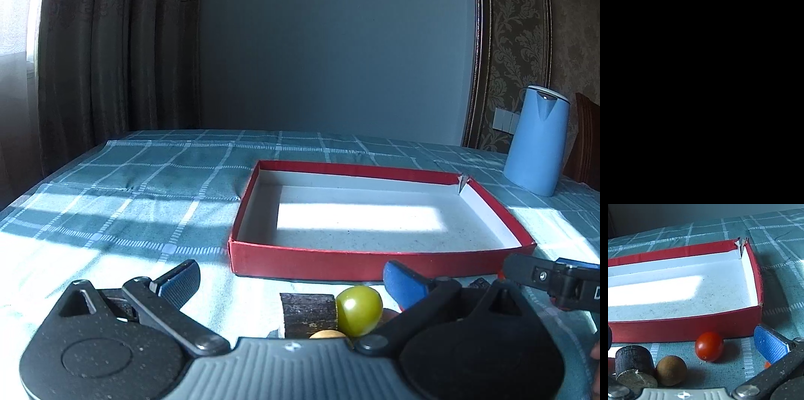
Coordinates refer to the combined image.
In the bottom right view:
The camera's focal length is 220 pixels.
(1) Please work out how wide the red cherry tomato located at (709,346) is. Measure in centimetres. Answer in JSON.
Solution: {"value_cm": 2.6}
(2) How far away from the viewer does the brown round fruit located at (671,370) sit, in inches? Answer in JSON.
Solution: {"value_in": 6.5}
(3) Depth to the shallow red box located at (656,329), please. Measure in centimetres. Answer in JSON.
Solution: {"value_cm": 20.9}
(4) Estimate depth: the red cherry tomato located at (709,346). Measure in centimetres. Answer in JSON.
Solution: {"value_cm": 18.2}
